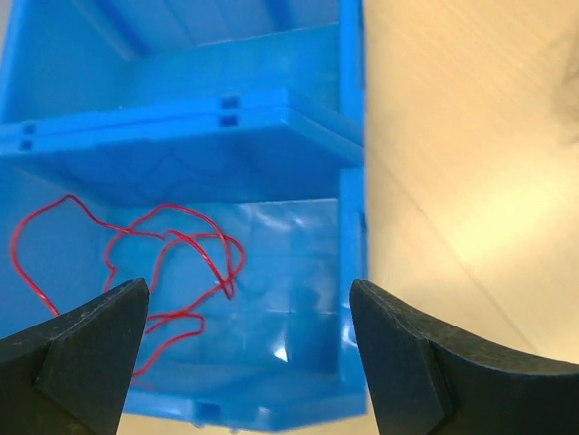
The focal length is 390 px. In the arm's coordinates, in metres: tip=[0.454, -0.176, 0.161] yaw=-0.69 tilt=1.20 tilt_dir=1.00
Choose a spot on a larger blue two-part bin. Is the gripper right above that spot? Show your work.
Larger blue two-part bin: pixel (219, 108)
Spot straight below the gripper: (312, 319)
Offset right in the picture ≈ -0.024 m
Offset up in the picture ≈ 0.100 m
Picture right, in the arm's axes = (cos(yaw), sin(yaw)) = (cos(-0.69), sin(-0.69)) = (0.771, -0.637)
Picture up, in the arm's axes = (-sin(yaw), cos(yaw)) = (0.637, 0.771)
Move = offset right · picture right + offset up · picture up = -0.024 · (0.771, -0.637) + 0.100 · (0.637, 0.771) = (0.045, 0.092) m
Target = tip + move = (0.454, -0.176) + (0.045, 0.092) = (0.499, -0.084) m
Distance to move = √(0.045² + 0.092²) = 0.102 m
Lined up (within 0.02 m)? 0.102 ≥ 0.02, so no
